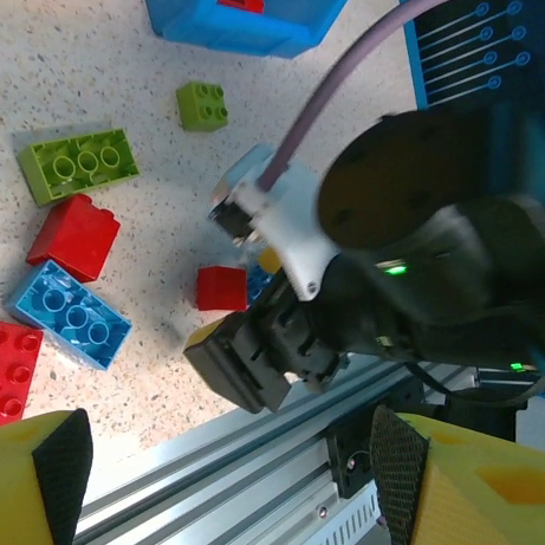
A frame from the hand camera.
**Which way, left or right, should the blue brick at x=51, y=302 be dragged across the image to reach the small green brick at x=203, y=110?
A) right
B) left**
A

**When the blue bin at x=300, y=13 is moved to the small green brick at x=203, y=110, does it go right or left in the photo?
A) left
B) right**
A

**Vertically in the frame, which direction is the blue bin at x=300, y=13 from the small green brick at x=203, y=110: down or up?
A) up
B) down**
A

